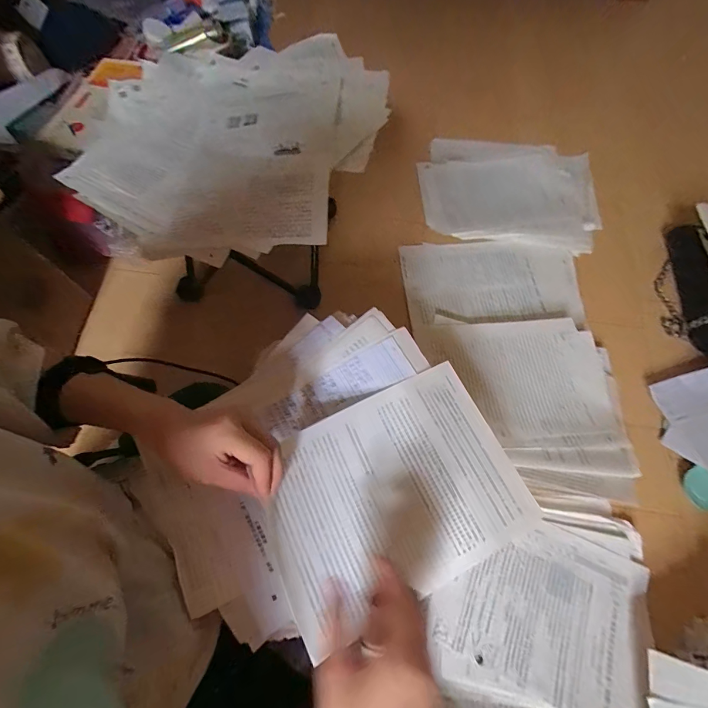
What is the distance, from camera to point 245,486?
0.995ft

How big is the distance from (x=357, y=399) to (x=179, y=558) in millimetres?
241

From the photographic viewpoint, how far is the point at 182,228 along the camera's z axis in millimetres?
415

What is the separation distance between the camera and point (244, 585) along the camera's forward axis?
0.349 m

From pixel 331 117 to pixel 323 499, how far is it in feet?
1.532

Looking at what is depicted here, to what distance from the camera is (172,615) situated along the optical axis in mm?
330

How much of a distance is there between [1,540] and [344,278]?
22.95 inches

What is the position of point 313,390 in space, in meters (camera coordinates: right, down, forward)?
(-0.047, 0.043, 0.411)

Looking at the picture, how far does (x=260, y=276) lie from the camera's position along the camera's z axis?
0.623 m

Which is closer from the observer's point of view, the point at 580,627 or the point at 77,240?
the point at 580,627

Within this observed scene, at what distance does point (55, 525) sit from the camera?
0.233 meters

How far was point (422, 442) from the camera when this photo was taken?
0.386 metres

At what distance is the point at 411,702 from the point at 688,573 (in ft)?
1.607

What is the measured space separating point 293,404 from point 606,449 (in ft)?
1.420

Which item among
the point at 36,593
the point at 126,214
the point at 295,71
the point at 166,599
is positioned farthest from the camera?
the point at 295,71

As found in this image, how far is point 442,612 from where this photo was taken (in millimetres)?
444

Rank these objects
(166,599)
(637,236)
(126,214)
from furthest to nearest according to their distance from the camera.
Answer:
(637,236) > (126,214) > (166,599)

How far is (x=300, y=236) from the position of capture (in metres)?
0.389

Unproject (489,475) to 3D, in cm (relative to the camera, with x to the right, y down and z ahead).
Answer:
(14.7, 13.2, 38.2)

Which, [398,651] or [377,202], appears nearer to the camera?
[398,651]

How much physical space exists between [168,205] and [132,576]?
0.399 m

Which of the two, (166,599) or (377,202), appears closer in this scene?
(166,599)

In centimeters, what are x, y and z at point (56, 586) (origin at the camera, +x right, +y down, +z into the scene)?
(-19.4, 15.2, 23.1)
